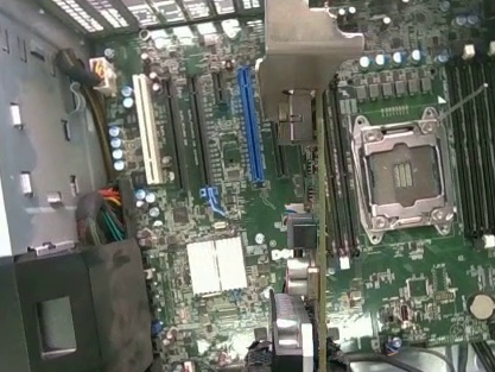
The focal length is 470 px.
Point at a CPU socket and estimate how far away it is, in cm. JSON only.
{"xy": [399, 157], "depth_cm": 37.3}
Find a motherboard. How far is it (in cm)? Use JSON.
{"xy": [425, 270], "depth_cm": 38.0}
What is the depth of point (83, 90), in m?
0.349
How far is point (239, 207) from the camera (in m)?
0.379
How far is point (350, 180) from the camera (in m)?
0.375
